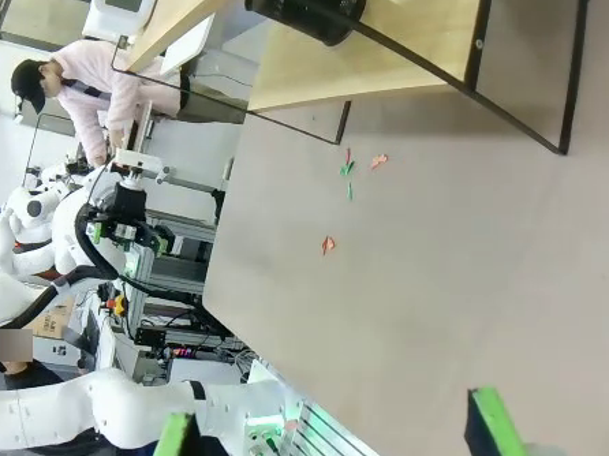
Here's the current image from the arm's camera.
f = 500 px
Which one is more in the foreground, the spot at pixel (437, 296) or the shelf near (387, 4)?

the shelf near (387, 4)

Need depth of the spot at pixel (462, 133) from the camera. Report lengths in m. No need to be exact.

0.63 m

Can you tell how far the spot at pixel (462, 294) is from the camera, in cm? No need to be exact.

58 cm

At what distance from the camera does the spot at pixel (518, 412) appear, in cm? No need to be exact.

47 cm

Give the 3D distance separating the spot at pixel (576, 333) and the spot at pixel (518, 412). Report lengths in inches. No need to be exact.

4 in

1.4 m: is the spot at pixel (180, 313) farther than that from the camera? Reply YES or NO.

YES

